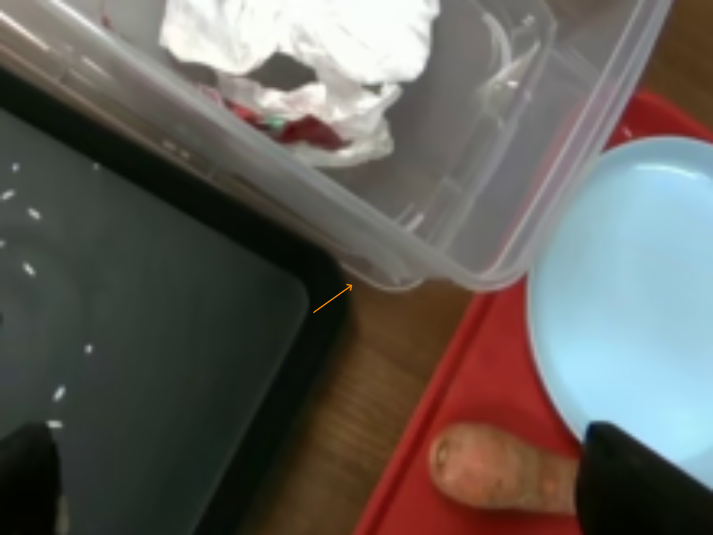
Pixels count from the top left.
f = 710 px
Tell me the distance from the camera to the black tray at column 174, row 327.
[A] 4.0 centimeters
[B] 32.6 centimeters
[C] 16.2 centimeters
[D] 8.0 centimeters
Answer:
B
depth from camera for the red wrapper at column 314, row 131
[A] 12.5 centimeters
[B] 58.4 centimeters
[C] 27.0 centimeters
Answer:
C
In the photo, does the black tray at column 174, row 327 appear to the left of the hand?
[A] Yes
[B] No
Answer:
A
